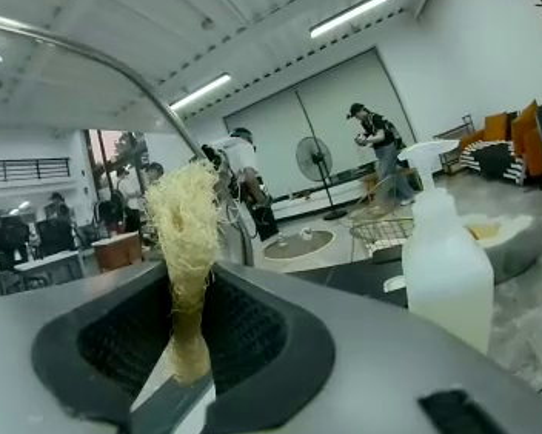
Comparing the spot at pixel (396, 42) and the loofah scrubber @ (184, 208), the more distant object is the spot at pixel (396, 42).
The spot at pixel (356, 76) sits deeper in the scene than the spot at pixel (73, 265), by 1.48 metres.
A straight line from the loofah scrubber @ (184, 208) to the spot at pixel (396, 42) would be 5.22 metres long.
